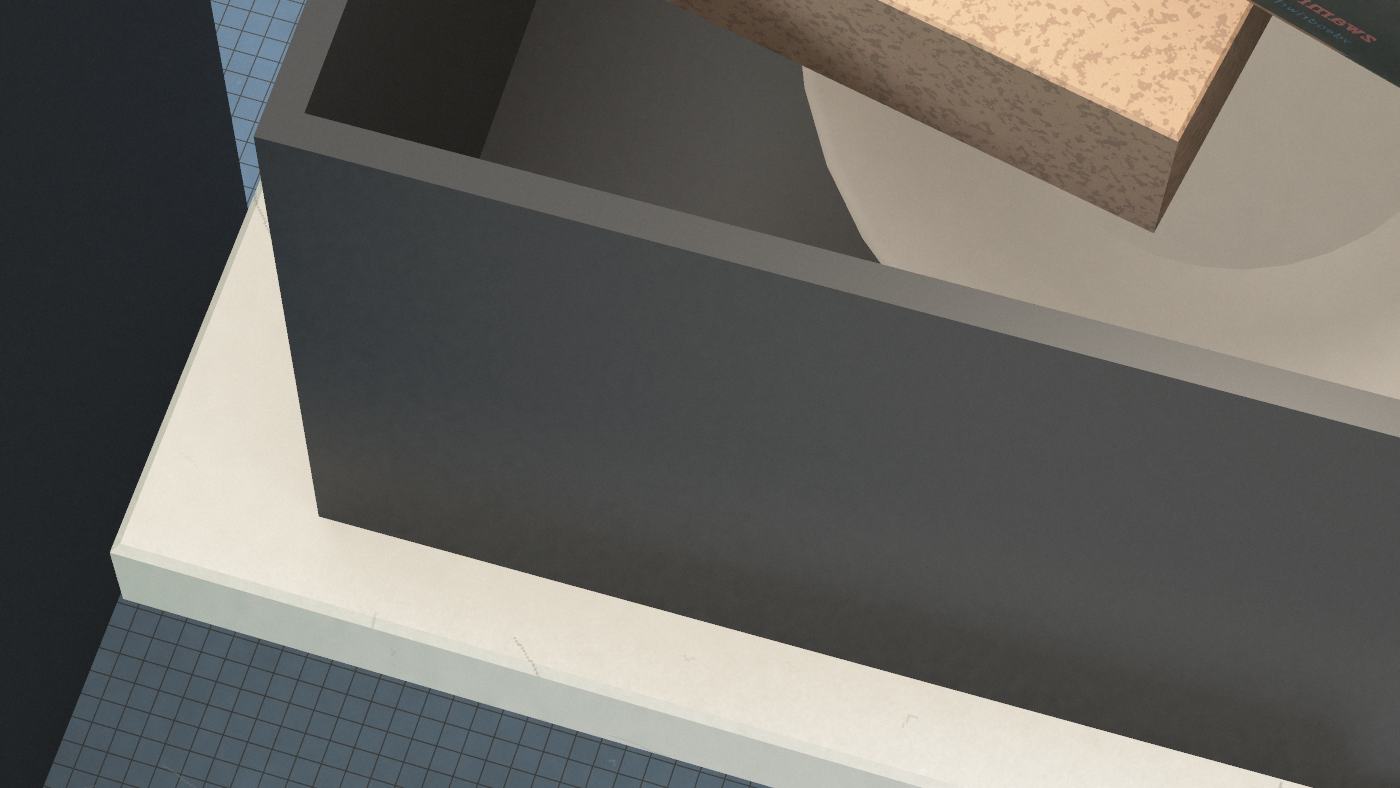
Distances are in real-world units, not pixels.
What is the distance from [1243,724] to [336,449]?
0.201 m

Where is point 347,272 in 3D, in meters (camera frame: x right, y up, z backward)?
(-0.068, 0.024, -0.782)

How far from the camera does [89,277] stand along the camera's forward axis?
1.712 metres

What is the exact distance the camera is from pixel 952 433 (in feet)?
2.523

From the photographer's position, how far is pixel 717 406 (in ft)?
2.585

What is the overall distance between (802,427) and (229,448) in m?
0.172

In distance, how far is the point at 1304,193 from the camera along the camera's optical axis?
0.877 m

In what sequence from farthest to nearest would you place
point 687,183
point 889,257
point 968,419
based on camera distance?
point 687,183 > point 889,257 > point 968,419

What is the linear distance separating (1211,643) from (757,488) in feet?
0.320

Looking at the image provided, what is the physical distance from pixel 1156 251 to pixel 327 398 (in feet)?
0.600

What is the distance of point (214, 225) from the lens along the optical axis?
1.897m

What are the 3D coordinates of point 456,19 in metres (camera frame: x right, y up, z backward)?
(-0.052, 0.080, -0.863)

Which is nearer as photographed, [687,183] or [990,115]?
[990,115]

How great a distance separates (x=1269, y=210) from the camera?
87.6cm

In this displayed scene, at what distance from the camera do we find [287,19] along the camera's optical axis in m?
2.055

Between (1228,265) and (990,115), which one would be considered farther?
(1228,265)

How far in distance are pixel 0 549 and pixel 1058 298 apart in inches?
35.86

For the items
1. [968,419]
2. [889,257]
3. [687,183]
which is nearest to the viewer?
[968,419]

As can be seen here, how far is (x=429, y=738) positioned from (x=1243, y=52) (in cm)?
113.4

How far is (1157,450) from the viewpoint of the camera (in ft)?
2.463

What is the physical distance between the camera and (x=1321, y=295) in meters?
0.873

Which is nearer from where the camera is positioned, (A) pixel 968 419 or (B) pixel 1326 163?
(A) pixel 968 419

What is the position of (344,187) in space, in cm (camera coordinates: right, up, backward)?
(-6.6, 3.8, -75.1)
